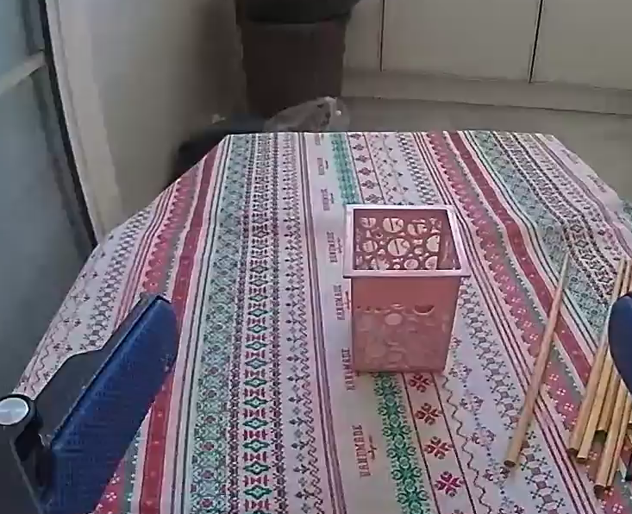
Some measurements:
The distance between the lens and the surface at (422,40) is 1.261 meters.
The vector from the surface at (223,92) to the surface at (365,145) has a length of 0.767 meters.
The camera is separated from the surface at (589,503) by 0.284 meters.
The surface at (365,145) sits deeper in the scene than the surface at (407,504), by 0.347 meters.
The distance from the surface at (429,203) to the surface at (589,503) is 0.346 meters.
